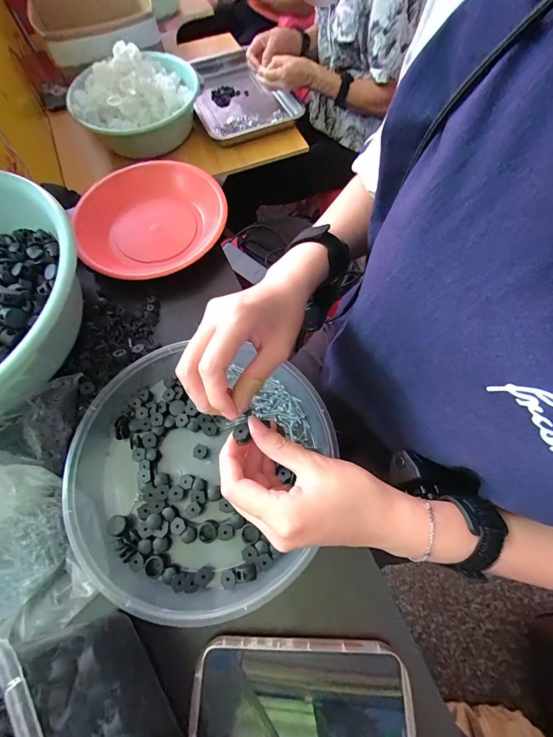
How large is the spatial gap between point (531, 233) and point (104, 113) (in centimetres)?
97.9

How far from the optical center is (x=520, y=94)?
0.143 meters

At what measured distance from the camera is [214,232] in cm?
39.0

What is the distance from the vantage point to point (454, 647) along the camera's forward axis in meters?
0.861

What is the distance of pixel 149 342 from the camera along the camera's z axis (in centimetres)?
36.0

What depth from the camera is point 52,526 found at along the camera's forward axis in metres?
0.263

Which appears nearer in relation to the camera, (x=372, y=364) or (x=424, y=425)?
(x=424, y=425)

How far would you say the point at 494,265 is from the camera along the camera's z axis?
0.164 metres

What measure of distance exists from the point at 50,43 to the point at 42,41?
0.021 meters

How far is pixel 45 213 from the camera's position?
0.329m

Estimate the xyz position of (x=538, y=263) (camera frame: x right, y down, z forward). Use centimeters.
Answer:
(12.7, -5.1, 15.1)

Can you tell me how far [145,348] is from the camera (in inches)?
13.96

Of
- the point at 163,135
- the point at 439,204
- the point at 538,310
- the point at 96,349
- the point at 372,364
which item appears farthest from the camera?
the point at 163,135

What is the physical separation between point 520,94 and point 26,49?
1422mm

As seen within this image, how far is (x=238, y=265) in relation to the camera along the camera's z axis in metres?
0.689

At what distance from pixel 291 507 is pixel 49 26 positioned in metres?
1.233

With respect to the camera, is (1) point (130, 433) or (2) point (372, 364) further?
(1) point (130, 433)

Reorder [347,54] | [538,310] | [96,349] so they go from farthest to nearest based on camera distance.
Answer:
[347,54], [96,349], [538,310]

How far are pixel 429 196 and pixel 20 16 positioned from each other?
1276mm

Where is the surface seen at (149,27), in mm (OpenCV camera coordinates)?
(-354, -949, 867)

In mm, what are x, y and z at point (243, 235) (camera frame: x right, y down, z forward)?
(-83, -331, 775)

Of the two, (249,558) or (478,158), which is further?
(249,558)
